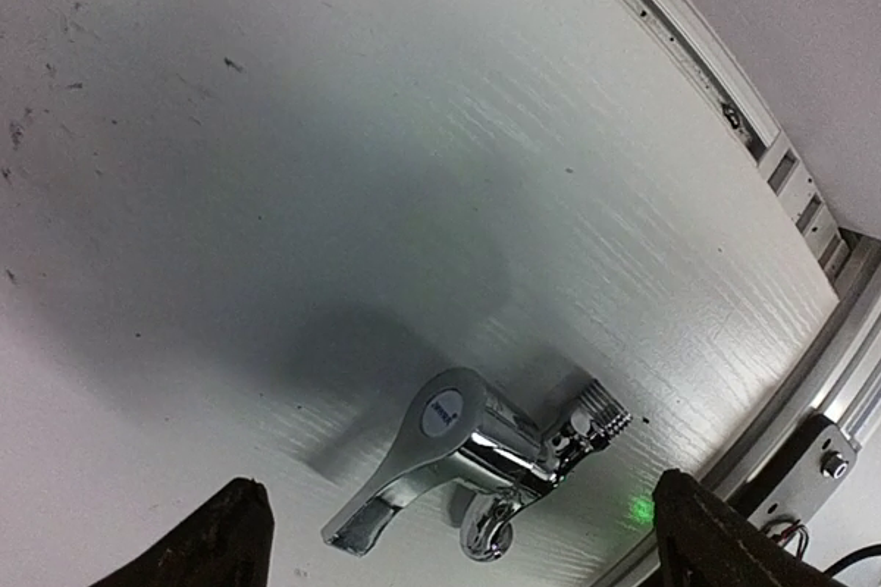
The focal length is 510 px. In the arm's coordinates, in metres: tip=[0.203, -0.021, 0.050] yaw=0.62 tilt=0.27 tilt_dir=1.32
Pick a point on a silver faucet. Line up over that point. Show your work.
Silver faucet: at (464, 435)
Going straight down, the gripper lands at: (434, 399)
Error right in the image ≈ 0.006 m
Error up in the image ≈ -0.003 m
Image right, in the arm's axes = (cos(yaw), sin(yaw)) = (cos(0.62), sin(0.62)) = (0.814, 0.581)
Image up, in the arm's axes = (-sin(yaw), cos(yaw)) = (-0.581, 0.814)
Move = error right × image right + error up × image up = 0.006 × (0.814, 0.581) + (-0.003) × (-0.581, 0.814) = (0.007, 0.001) m
Target = tip + move = (0.203, -0.021) + (0.007, 0.001) = (0.210, -0.020) m
Length of the move = √(0.007² + 0.001²) = 0.007 m
Already lined up (within 0.02 m)? 0.007 < 0.02, so yes
